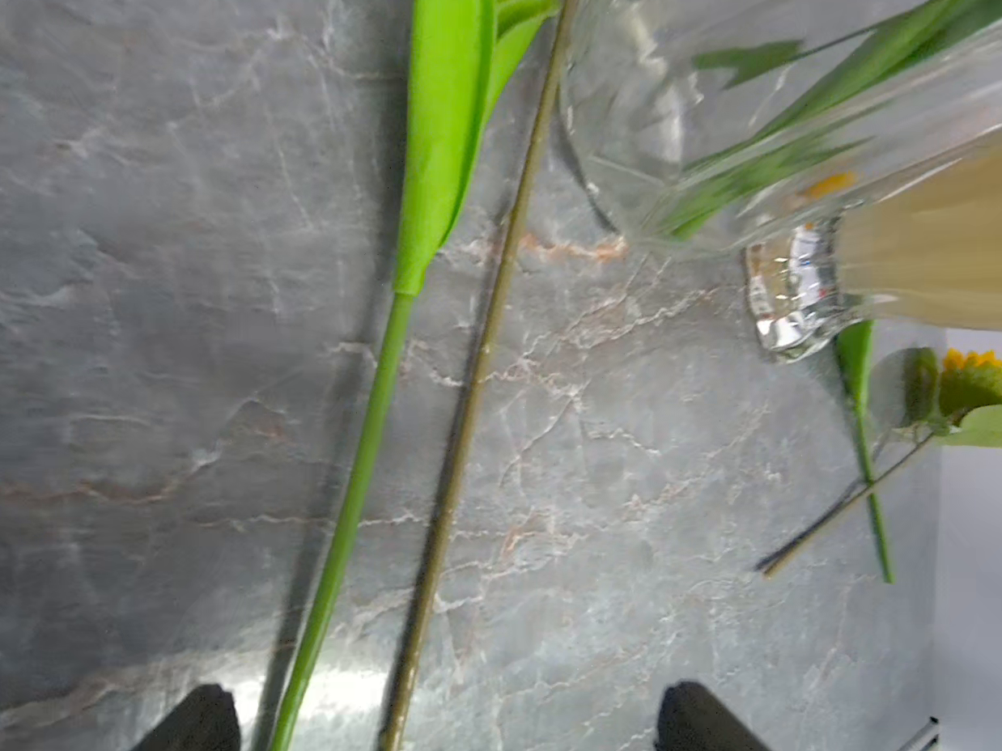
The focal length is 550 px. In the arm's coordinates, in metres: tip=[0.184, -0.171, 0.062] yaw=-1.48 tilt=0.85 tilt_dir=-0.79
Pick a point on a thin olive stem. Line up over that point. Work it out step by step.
Thin olive stem: pixel (463, 445)
Where the gripper would land: (319, 640)
Gap right in the image ≈ 0.045 m
Gap up in the image ≈ 0.041 m
Image right, in the arm's axes = (cos(yaw), sin(yaw)) = (cos(-1.48), sin(-1.48)) = (0.091, -0.996)
Image up, in the arm's axes = (-sin(yaw), cos(yaw)) = (0.996, 0.091)
Move = gap right * image right + gap up * image up = 0.045 * (0.091, -0.996) + 0.041 * (0.996, 0.091) = (0.045, -0.041) m
New position = tip + move = (0.184, -0.171) + (0.045, -0.041) = (0.229, -0.212) m
Distance to move = sqrt(0.045^2 + (-0.041)^2) = 0.061 m
Lined up before the move (within 0.02 m)? 0.061 >= 0.02, so no
